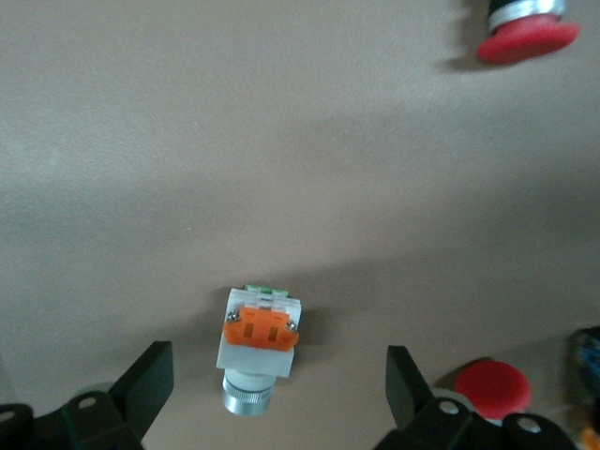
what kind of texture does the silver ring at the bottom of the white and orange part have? fine ridges around the edge
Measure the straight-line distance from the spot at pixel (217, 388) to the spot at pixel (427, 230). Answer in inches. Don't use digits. Six inches.
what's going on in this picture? a gripper's two black fingers are open over a plain greyish surface with a white and orange electrical-looking part between them, a couple of red push buttons and part of another object at the right edge.
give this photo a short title gripper above switch parts
